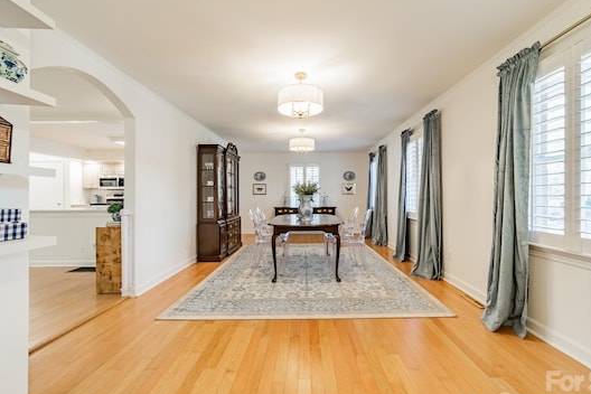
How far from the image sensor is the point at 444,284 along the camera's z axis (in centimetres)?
382

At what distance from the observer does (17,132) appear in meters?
1.58

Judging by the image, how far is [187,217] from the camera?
5.22 metres

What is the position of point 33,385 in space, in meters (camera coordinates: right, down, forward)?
(-1.62, 1.17, 1.91)

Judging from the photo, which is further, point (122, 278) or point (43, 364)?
point (122, 278)

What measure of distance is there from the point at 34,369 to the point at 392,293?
3.20m

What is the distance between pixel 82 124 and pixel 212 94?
305cm

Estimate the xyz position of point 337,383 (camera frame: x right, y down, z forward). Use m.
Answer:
(0.26, 1.16, 1.87)

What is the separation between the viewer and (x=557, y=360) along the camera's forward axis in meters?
2.05

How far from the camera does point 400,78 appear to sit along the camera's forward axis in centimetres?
346

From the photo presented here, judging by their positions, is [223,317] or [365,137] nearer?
[223,317]

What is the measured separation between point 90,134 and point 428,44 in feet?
21.4

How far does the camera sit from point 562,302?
2190 millimetres

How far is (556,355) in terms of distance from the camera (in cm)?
212

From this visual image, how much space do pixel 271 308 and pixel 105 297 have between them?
201 cm

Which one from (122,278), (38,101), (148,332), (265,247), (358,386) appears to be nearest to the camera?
(38,101)

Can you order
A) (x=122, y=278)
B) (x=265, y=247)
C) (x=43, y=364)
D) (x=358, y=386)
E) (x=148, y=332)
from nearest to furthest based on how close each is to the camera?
1. (x=358, y=386)
2. (x=43, y=364)
3. (x=148, y=332)
4. (x=122, y=278)
5. (x=265, y=247)

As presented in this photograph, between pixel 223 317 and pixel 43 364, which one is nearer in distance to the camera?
pixel 43 364

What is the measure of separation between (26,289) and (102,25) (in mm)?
2003

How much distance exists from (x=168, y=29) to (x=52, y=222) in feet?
14.1

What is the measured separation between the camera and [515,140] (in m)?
2.46

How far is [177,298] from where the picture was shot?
3.49 meters

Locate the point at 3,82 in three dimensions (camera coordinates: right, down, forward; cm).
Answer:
(-121, -48, 130)
